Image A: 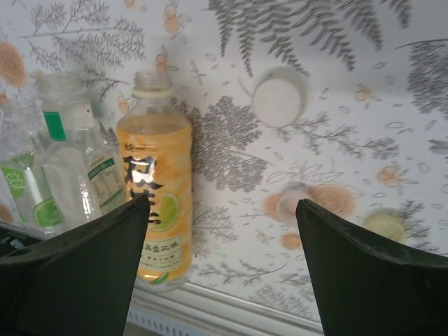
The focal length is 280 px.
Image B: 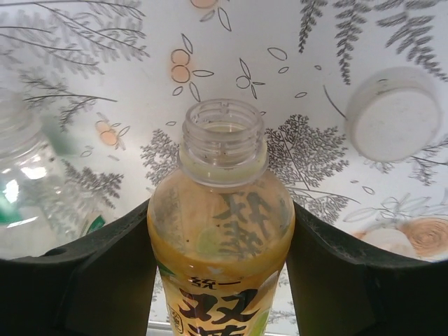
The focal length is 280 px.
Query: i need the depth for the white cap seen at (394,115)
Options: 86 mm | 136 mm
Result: 136 mm
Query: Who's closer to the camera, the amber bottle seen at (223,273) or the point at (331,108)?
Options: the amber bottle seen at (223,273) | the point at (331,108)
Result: the amber bottle seen at (223,273)
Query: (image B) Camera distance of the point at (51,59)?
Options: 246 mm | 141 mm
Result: 141 mm
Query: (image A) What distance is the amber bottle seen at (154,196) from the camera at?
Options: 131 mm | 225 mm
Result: 225 mm
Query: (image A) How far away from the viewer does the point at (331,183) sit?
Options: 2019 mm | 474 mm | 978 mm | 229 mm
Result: 229 mm
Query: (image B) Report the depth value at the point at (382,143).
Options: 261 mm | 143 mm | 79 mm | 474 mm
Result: 143 mm
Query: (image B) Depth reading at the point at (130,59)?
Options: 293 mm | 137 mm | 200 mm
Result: 137 mm
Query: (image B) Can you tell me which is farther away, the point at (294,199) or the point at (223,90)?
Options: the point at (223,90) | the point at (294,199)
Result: the point at (294,199)
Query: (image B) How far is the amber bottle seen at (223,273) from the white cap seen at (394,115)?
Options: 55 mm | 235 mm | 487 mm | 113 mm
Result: 113 mm
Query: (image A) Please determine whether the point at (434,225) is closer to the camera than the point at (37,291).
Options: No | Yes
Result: No
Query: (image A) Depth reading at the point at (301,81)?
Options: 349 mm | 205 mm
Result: 205 mm
